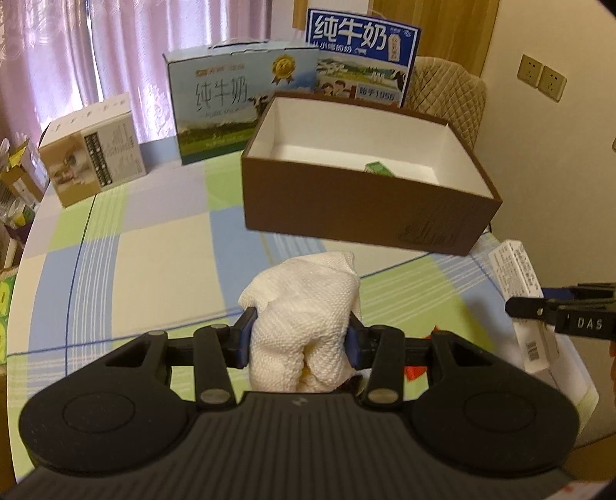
Operator: I need to know: is the checked table located at (154, 250) over 30 in from the camera?
Robot: no
Operator: I need to know: is point (332, 60) over 8.8 in from the camera?
Robot: yes
Operator: I need to know: is the open brown box located at (365, 208) over 8 in from the camera?
Robot: yes
